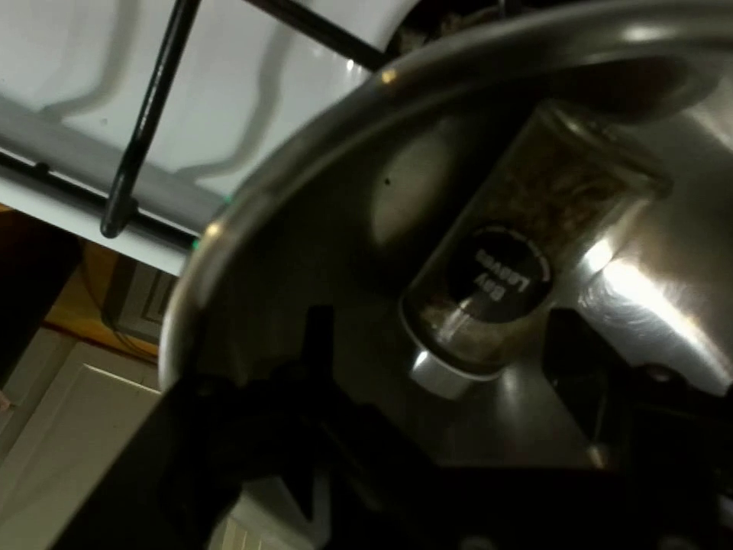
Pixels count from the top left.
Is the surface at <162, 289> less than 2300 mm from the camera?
Yes.
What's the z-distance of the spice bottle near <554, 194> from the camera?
152 mm.
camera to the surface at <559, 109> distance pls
146 mm.
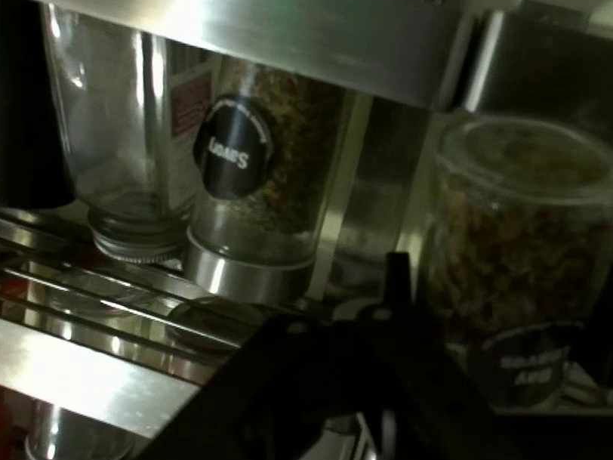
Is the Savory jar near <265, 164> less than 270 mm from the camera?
Yes.
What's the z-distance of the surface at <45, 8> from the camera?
181 mm.
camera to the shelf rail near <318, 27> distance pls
138 mm.
